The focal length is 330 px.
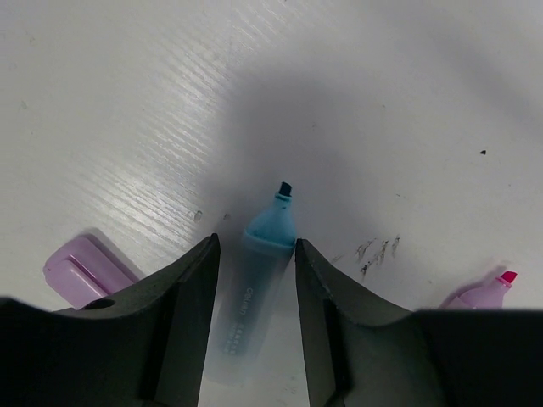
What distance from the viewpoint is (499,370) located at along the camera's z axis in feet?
0.100

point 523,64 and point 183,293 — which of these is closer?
point 183,293

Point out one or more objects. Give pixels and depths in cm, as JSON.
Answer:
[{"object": "pink pen", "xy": [489, 292], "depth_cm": 15.8}, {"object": "lilac pen cap", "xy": [81, 270], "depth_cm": 13.9}, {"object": "light blue pen", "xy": [254, 289], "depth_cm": 15.1}]

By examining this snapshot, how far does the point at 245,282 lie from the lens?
0.493 ft

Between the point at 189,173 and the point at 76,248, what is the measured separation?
5.7cm

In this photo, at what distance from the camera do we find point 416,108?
140 millimetres

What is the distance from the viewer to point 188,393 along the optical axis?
0.098 metres

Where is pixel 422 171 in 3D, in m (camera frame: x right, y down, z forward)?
(0.068, -0.015, 0.148)

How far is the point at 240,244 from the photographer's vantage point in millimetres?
153

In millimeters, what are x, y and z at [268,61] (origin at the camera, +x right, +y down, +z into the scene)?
(-1, -58, 132)

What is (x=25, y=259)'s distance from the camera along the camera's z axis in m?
0.151

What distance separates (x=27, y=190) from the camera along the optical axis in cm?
14.2

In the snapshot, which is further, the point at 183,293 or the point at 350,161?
the point at 350,161

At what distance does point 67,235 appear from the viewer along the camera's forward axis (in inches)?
5.85

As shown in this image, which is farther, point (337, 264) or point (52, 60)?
point (337, 264)

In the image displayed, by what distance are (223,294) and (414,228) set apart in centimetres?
9.5

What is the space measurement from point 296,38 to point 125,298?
0.365 feet

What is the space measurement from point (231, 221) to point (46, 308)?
0.330 feet
